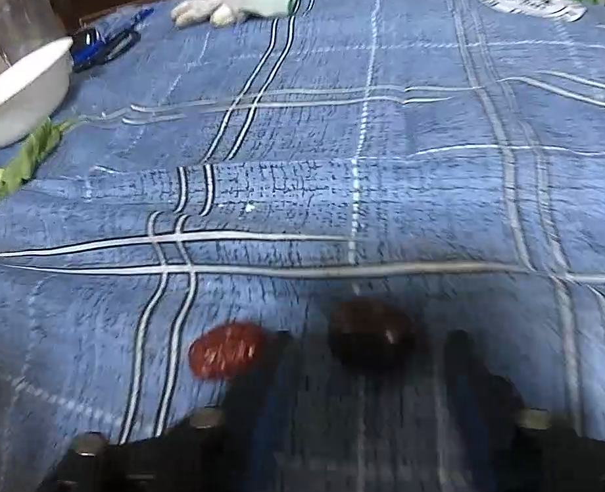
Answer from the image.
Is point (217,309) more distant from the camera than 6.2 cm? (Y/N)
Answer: Y.
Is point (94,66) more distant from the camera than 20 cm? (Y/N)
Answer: Y.
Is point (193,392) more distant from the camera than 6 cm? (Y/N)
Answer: Y.
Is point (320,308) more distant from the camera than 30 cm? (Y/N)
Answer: N.
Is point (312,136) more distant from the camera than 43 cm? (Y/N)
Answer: N.
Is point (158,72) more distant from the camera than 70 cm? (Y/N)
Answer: N.
